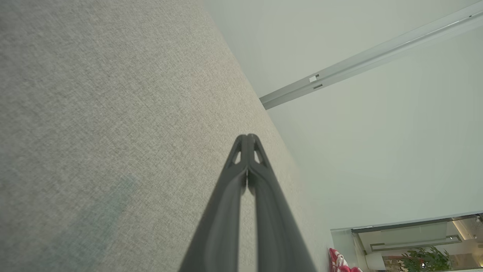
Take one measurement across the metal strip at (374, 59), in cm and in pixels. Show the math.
Real size ≈ 6.5 cm
Edges: (370, 48), (377, 66)
Size in the image = √((377 - 370)² + (66 - 48)²) = 19 px
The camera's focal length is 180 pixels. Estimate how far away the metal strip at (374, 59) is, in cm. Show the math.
Distance from the camera = focal length · real size / size in the image = 180 · 6.5 / 19 = 61.6 cm
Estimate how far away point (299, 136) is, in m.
0.847
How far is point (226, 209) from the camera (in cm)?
6.0
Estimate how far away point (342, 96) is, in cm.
69.6
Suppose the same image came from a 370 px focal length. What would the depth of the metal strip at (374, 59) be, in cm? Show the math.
Distance from the camera = focal length · real size / size in the image = 370 · 6.5 / 19 = 126.6 cm
